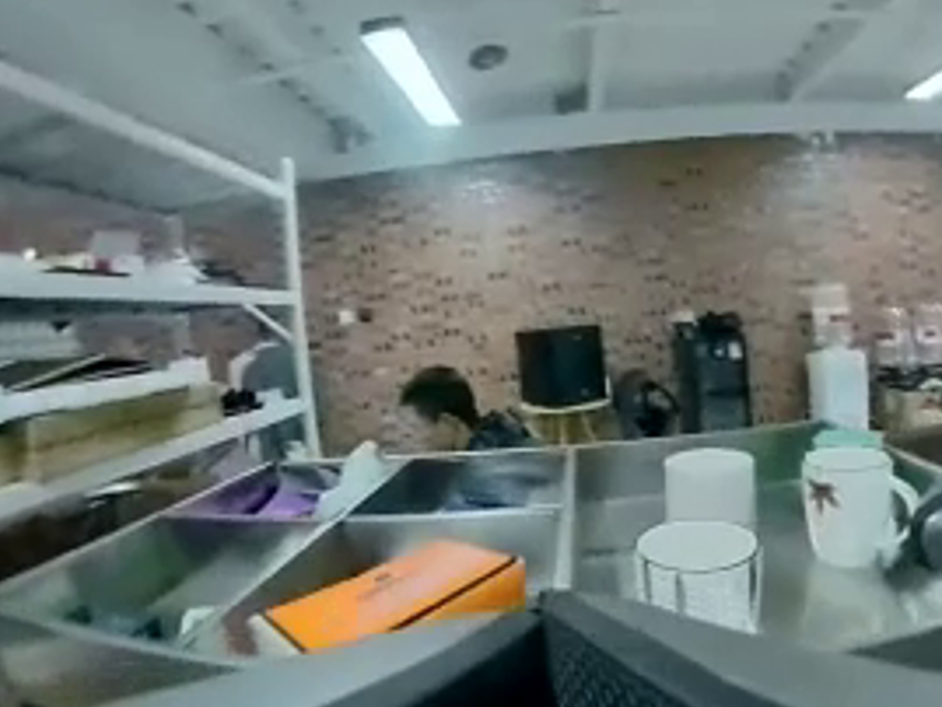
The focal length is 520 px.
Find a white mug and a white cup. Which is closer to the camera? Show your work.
White mug: pixel (856, 495), depth ~ 38.5 cm
White cup: pixel (709, 481), depth ~ 43.7 cm
Depths: 38.5 < 43.7
Closer to the camera: white mug
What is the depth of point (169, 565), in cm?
44.4
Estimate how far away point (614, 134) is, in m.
3.56
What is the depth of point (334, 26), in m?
2.43
